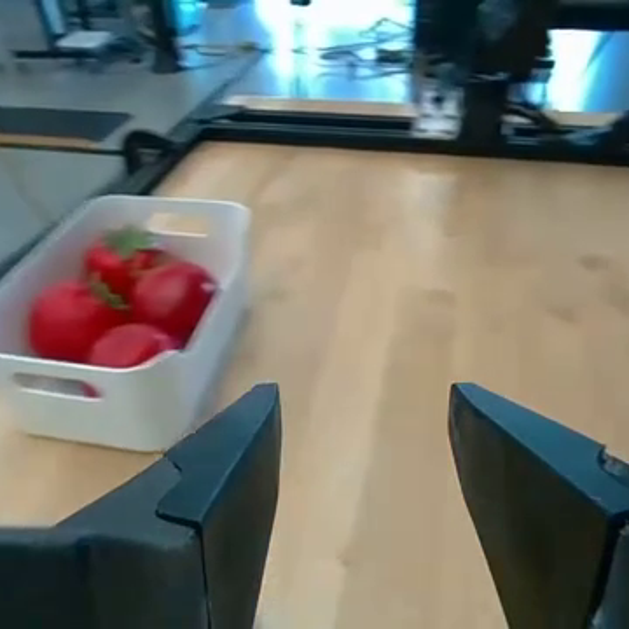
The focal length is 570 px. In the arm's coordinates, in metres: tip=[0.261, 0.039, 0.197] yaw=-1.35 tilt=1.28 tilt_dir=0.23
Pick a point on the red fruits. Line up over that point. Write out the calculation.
Red fruits: pixel (119, 303)
Spot straight below the gripper: below the image
Gap right in the image: about -0.153 m
Gap up in the image: about 0.257 m
Image right, in the arm's axes = (cos(yaw), sin(yaw)) = (cos(-1.35), sin(-1.35)) = (0.219, -0.976)
Image up, in the arm's axes = (-sin(yaw), cos(yaw)) = (0.976, 0.219)
Move = gap right * image right + gap up * image up = -0.153 * (0.219, -0.976) + 0.257 * (0.976, 0.219) = (0.217, 0.206) m
Target = tip + move = (0.261, 0.039) + (0.217, 0.206) = (0.478, 0.245) m
Length of the move = sqrt(0.217^2 + 0.206^2) = 0.299 m
Lined up to begin with (within 0.02 m)? 0.299 >= 0.02, so no
